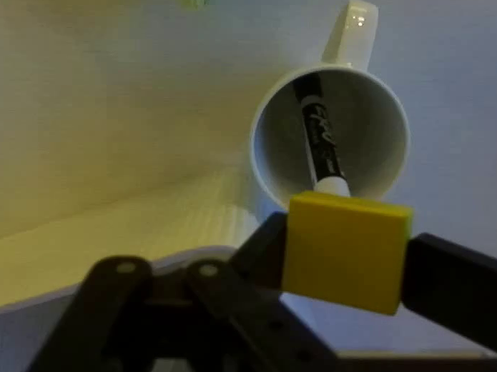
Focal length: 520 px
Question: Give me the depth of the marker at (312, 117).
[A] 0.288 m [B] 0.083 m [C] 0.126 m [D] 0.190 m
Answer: [A] 0.288 m

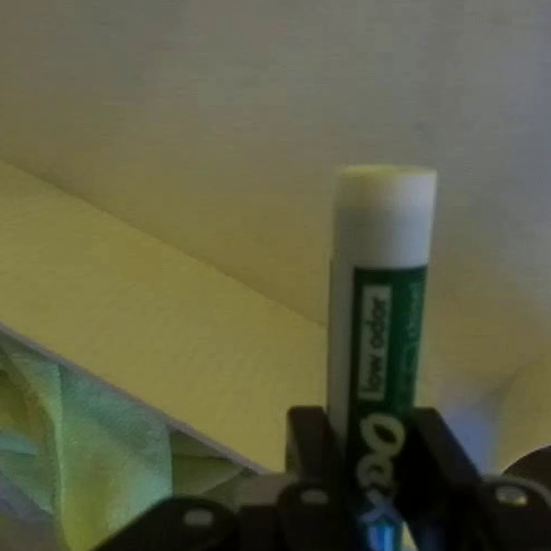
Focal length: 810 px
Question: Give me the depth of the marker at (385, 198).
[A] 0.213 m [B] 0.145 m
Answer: [B] 0.145 m

